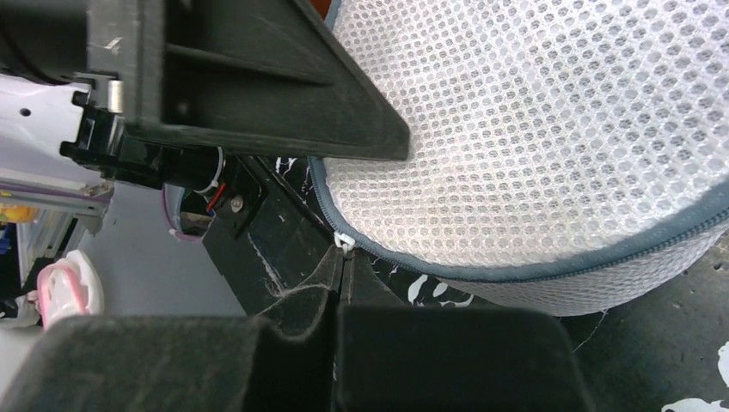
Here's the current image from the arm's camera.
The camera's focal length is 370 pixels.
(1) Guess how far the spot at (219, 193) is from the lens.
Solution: 43.7cm.
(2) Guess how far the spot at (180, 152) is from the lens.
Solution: 39.6cm.
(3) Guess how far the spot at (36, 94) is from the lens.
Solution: 30.6cm.
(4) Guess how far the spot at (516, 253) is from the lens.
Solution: 10.1cm.
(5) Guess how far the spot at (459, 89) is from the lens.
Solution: 12.8cm.
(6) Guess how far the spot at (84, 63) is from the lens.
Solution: 12.8cm.
